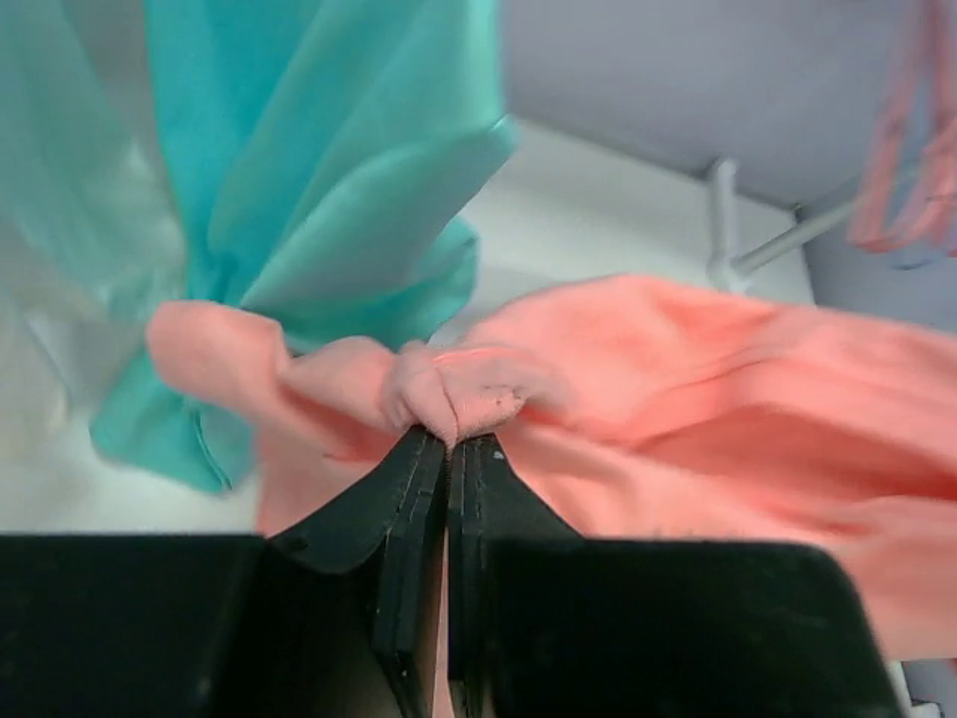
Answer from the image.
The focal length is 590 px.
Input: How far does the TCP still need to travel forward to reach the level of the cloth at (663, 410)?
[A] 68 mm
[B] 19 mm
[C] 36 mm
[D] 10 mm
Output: [C] 36 mm
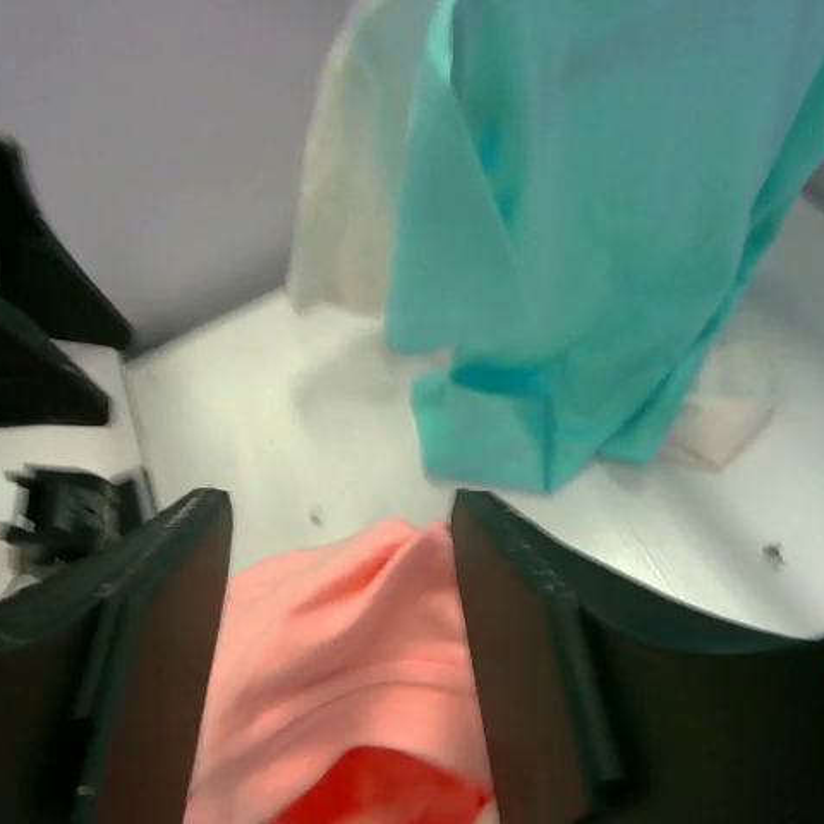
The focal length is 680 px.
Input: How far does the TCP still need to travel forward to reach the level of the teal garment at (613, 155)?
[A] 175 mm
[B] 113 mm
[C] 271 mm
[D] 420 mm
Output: [C] 271 mm
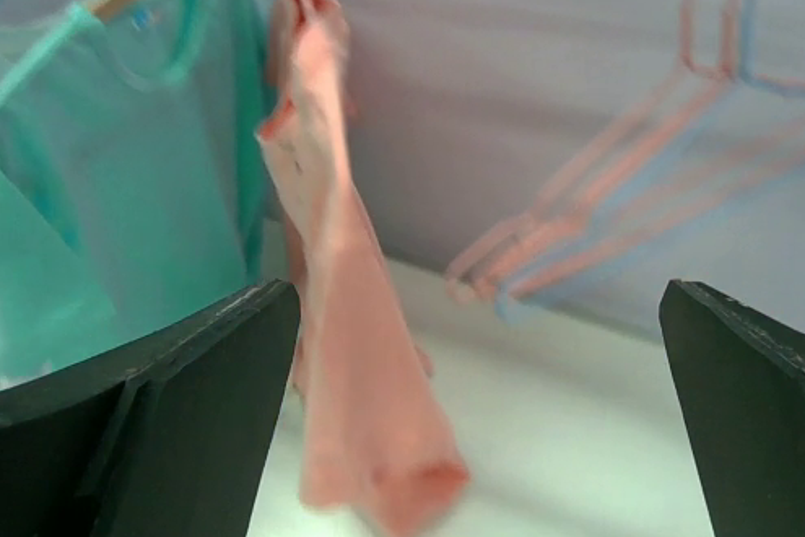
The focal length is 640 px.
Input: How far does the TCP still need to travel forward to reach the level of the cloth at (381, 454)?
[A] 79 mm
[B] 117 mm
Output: [A] 79 mm
